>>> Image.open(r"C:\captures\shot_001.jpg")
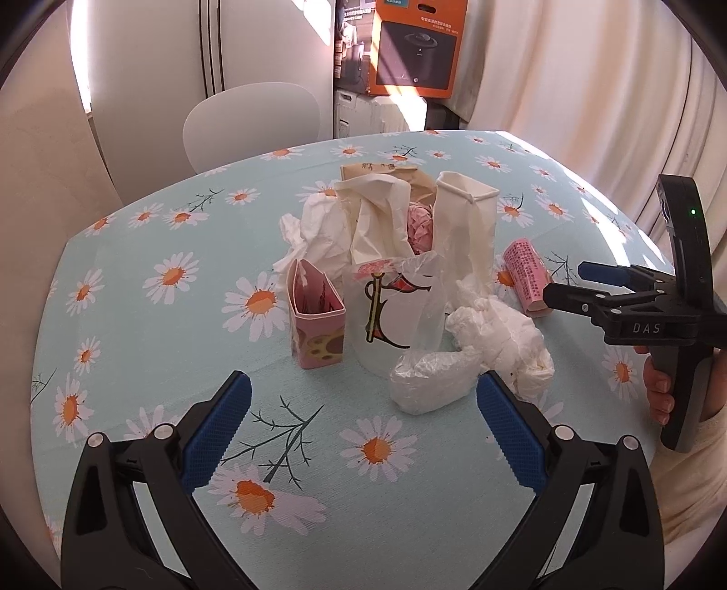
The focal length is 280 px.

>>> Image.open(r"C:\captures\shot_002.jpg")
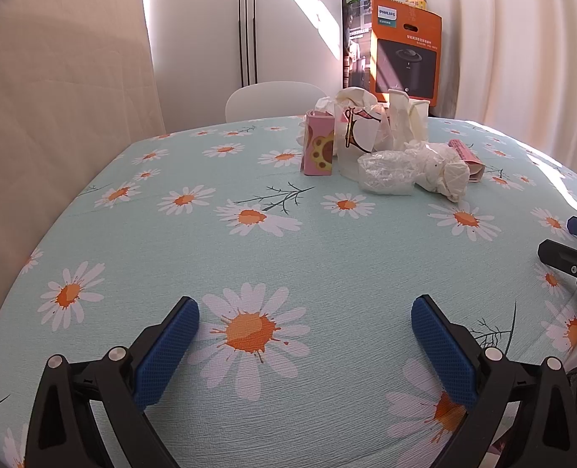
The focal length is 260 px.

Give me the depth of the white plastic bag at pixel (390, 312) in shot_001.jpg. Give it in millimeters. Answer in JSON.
{"result_mm": 139}
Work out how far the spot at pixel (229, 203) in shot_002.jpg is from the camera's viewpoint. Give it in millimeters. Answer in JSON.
{"result_mm": 213}
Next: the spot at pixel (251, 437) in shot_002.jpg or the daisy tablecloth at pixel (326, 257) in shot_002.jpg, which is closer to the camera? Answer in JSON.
{"result": "spot at pixel (251, 437) in shot_002.jpg"}
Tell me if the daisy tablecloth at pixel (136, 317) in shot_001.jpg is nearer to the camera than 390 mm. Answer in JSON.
{"result": true}
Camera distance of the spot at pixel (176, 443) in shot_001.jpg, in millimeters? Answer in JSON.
{"result_mm": 60}
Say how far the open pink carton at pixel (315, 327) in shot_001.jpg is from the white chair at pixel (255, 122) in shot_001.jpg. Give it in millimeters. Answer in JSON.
{"result_mm": 744}
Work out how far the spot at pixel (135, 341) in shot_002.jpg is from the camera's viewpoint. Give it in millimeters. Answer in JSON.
{"result_mm": 77}
